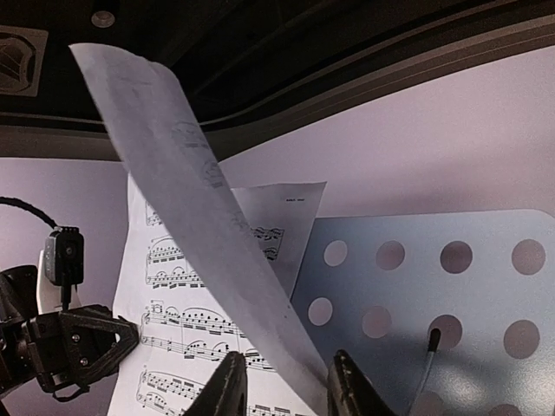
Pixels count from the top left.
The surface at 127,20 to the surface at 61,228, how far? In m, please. I'd say 1.898 m.
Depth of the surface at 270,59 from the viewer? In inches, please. About 87.0 in.
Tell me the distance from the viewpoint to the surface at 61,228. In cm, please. 21.5 cm from the camera.
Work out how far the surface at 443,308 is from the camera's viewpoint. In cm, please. About 13.7 cm from the camera.
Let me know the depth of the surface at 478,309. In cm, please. It's roughly 12.3 cm from the lens.
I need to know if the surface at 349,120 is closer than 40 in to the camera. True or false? True
